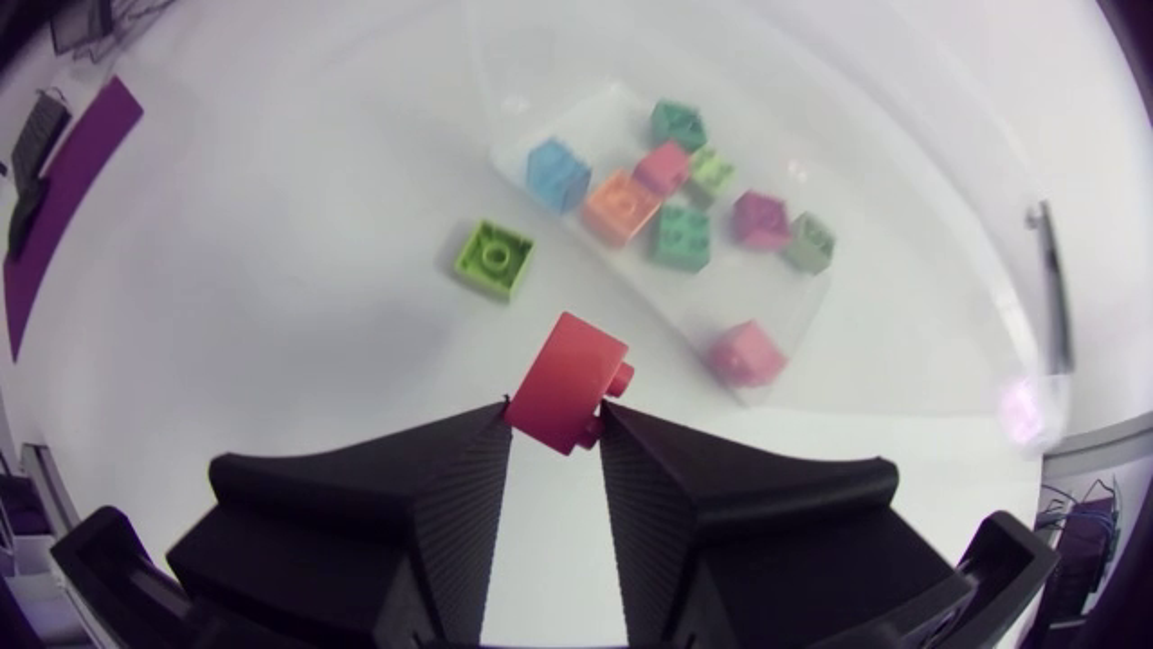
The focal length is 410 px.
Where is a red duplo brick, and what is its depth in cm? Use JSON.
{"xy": [571, 377], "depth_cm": 10.1}
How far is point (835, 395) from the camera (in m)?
0.229
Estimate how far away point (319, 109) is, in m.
0.243
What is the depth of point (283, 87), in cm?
24.7
